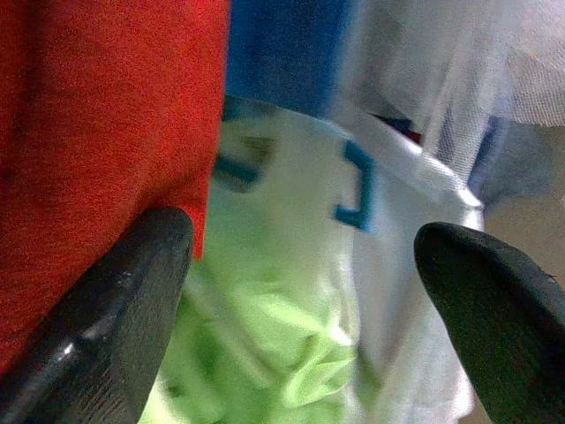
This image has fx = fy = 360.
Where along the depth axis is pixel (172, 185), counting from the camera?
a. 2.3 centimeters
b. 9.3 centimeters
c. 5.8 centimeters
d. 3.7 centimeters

b. 9.3 centimeters

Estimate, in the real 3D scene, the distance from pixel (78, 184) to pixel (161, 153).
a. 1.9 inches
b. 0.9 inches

b. 0.9 inches

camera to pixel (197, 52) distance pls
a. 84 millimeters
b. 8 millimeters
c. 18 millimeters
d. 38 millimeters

a. 84 millimeters

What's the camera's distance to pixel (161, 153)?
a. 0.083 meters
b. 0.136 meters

a. 0.083 meters

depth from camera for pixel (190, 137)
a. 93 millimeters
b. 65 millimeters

a. 93 millimeters

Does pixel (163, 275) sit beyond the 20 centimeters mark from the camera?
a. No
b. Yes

a. No

